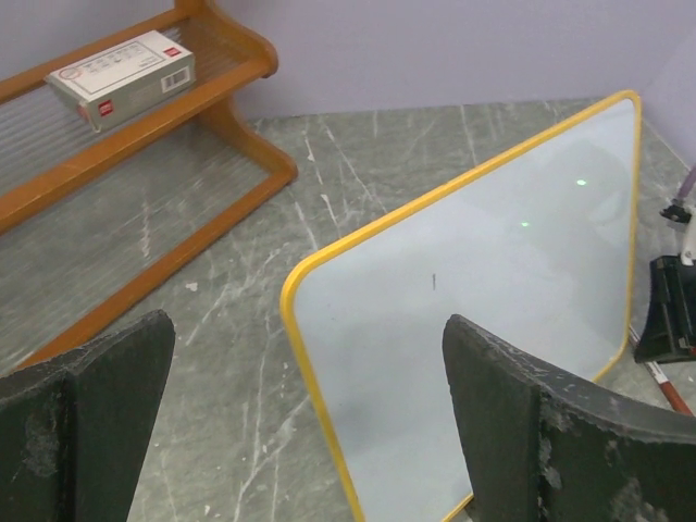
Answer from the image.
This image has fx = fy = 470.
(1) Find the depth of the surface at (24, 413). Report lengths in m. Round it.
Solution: roughly 0.07 meters
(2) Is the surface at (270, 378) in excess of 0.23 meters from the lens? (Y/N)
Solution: Y
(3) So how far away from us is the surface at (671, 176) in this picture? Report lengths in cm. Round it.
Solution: roughly 76 centimeters
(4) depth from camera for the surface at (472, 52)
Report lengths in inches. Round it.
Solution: roughly 28 inches
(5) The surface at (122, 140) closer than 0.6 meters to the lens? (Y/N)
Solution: Y
